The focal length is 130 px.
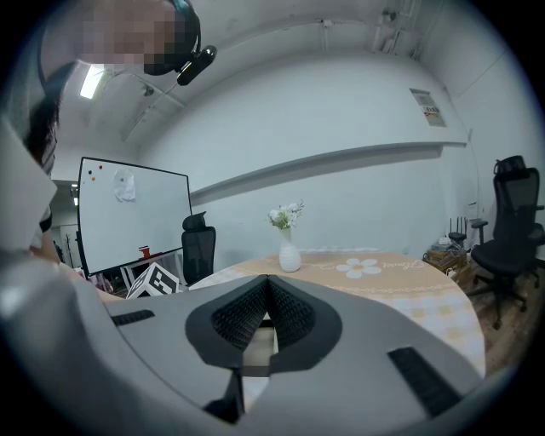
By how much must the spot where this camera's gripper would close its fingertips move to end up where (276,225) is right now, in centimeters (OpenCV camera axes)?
(3.5, -0.5, 46.5)

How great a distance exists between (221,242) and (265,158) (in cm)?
113.0

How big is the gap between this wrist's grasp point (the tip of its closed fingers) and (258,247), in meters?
1.362

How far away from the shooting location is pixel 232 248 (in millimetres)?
1525

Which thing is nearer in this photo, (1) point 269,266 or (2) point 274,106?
(1) point 269,266

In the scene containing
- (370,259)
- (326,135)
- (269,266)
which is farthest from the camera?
(326,135)

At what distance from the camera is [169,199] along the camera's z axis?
119.8cm

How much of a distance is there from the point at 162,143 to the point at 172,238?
1840mm

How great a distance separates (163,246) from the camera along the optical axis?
3.443 feet

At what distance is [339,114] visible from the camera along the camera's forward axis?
37.88 inches

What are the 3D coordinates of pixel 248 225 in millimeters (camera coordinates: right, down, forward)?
(-249, 123, 1445)

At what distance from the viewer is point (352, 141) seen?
95.6 centimetres

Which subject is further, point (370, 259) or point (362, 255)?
point (362, 255)

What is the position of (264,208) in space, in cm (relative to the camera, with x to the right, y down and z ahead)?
(-6.1, -6.7, 137.9)

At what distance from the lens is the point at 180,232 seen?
1.278 m

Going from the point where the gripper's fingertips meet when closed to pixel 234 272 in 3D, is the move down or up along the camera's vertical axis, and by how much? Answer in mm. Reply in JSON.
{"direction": "down", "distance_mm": 265}

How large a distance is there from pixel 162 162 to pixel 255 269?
7.727ft

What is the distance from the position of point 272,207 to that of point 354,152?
3.300 feet

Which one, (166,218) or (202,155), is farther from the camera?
(202,155)

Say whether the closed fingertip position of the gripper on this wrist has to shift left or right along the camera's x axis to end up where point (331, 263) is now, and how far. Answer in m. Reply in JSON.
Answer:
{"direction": "right", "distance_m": 0.292}

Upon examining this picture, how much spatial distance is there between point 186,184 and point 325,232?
173.0 cm

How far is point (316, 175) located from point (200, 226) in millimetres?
1195

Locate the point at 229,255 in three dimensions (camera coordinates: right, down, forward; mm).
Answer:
(-513, 515, 1547)

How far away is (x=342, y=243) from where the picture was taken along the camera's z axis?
1.168 m

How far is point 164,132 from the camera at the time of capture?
5.571 ft

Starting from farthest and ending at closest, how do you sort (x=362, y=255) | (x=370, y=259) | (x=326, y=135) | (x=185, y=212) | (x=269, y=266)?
(x=185, y=212), (x=326, y=135), (x=269, y=266), (x=362, y=255), (x=370, y=259)

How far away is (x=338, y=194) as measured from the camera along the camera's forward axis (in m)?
1.157
